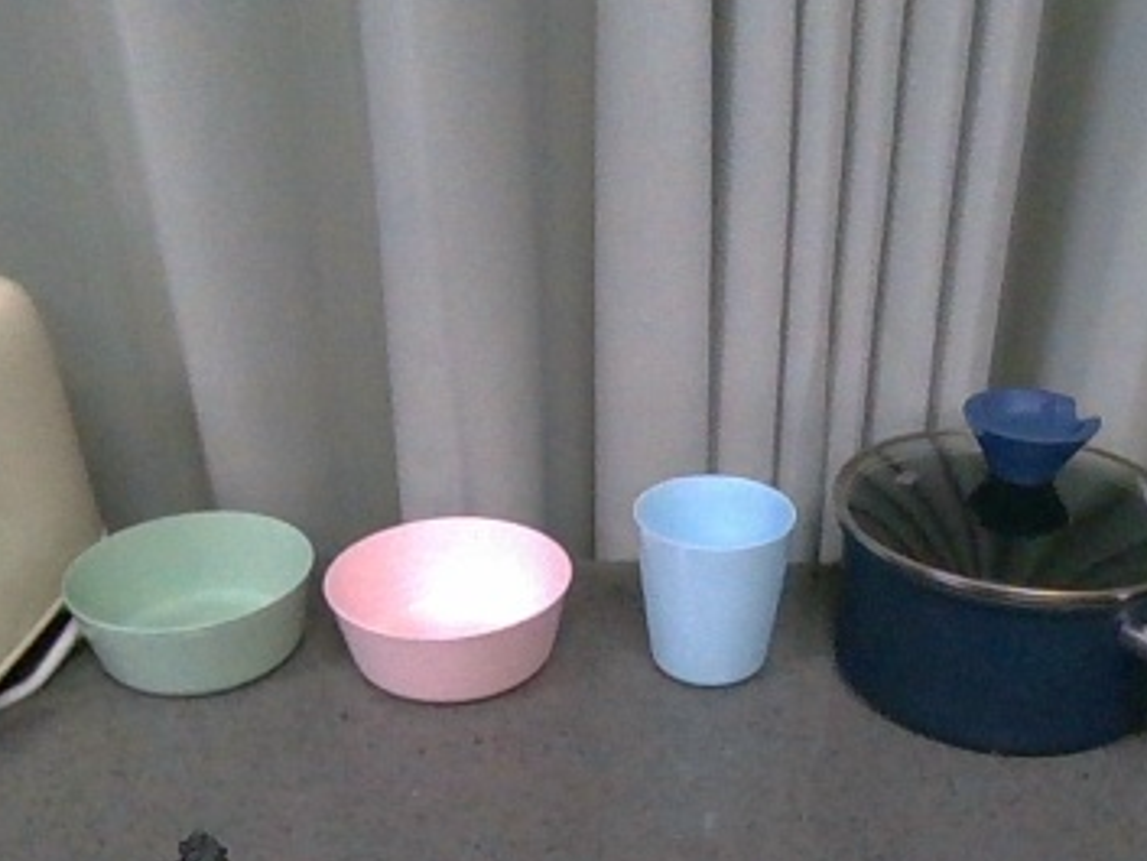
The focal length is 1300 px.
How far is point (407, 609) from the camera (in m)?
0.661
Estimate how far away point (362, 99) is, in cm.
61.7
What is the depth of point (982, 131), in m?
0.601
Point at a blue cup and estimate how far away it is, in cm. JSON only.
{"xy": [735, 553], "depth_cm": 57.7}
